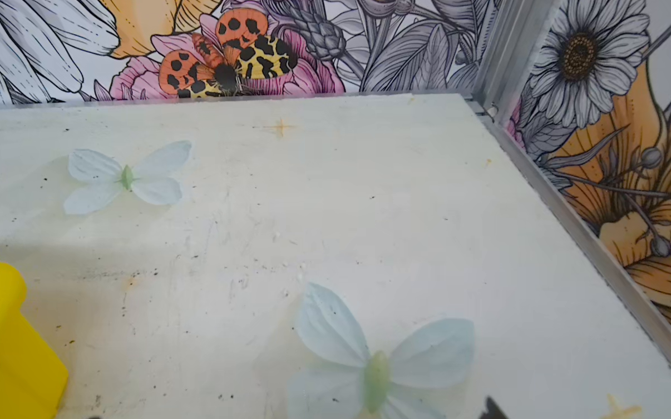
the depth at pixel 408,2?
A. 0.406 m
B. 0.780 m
A.
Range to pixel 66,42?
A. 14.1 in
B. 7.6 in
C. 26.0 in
A.
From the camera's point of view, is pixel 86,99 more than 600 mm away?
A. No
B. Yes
A.
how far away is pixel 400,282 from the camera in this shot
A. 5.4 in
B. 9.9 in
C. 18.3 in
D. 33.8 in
B.
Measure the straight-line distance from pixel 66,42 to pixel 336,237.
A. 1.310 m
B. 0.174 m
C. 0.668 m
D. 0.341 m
D.
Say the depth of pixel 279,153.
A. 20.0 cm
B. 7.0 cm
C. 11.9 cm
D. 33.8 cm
D.
